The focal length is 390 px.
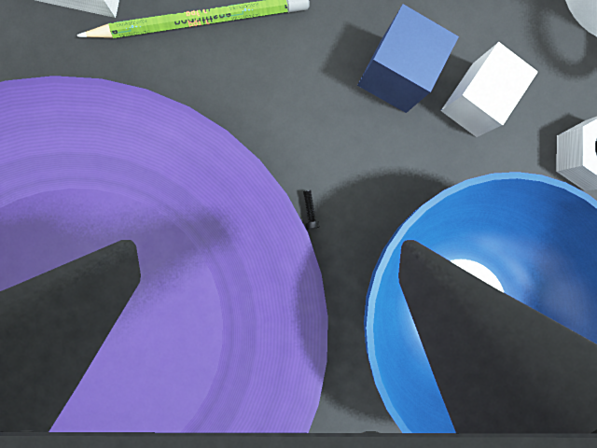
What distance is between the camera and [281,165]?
0.740ft

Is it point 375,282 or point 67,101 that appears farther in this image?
point 67,101

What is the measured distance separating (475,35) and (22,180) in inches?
10.68

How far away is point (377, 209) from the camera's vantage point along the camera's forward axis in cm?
23.0

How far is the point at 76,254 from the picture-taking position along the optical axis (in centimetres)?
20.9

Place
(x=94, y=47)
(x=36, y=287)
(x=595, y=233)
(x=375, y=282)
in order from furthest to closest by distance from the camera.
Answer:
(x=94, y=47)
(x=595, y=233)
(x=375, y=282)
(x=36, y=287)

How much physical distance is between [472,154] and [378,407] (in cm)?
15.9

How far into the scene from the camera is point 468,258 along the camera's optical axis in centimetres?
23.0

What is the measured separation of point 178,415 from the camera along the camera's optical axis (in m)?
0.211

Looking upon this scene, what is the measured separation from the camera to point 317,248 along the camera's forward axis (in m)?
0.226

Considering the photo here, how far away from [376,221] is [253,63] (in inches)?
4.58

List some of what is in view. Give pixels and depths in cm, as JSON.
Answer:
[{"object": "bowl", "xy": [498, 245], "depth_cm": 22.7}, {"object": "pencil", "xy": [196, 18], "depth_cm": 21.7}, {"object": "block", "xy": [408, 60], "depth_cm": 20.0}, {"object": "bolt", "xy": [310, 211], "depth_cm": 22.0}, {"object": "plate", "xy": [200, 252], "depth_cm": 21.5}]

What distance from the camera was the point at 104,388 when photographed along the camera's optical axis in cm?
20.8

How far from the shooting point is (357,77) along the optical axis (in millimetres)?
232

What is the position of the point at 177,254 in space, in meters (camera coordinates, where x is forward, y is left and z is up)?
(0.214, 0.066, -0.017)

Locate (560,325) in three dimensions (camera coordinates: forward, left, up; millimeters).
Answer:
(66, -44, -17)

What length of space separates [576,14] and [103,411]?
362 mm

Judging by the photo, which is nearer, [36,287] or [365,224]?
[36,287]
